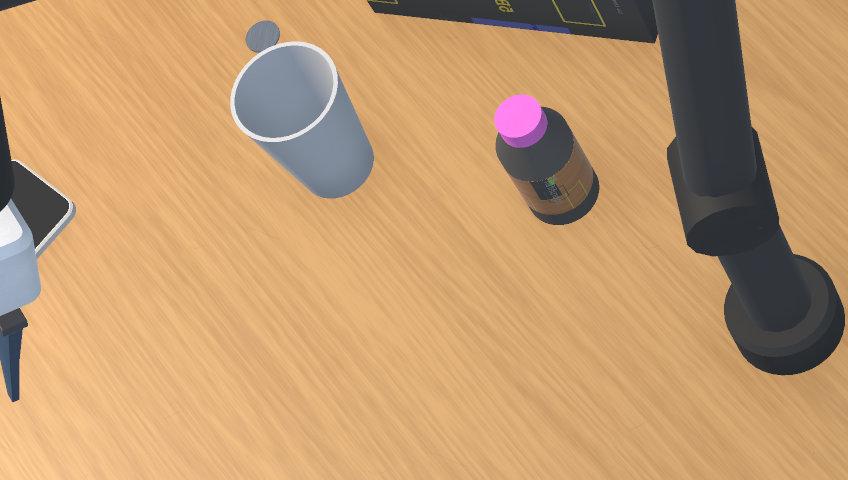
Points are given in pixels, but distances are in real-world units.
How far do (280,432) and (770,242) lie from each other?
371 mm

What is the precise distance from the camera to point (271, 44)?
73.68 inches

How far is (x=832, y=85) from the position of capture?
67.57 inches

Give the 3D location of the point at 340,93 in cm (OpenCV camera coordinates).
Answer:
(-5.3, -9.3, 172.3)

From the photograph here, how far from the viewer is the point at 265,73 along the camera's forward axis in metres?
1.758

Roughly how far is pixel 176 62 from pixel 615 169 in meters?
0.341

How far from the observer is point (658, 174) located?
1728 mm

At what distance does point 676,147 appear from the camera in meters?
1.496

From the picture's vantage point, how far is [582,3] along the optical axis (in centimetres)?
175.2

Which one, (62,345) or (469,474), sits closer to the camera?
(469,474)

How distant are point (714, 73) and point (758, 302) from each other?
253mm

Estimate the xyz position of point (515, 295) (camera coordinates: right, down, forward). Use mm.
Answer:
(58, 35, 1722)

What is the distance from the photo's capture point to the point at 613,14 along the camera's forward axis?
5.750 feet

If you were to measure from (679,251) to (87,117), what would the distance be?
451 millimetres

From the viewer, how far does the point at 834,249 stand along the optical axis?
5.459 feet

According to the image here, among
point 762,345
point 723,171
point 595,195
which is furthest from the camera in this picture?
point 595,195

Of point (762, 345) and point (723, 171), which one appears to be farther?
point (762, 345)

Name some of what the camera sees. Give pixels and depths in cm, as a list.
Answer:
- cup [293,103]: 178.7 cm
- bottle [544,161]: 167.1 cm
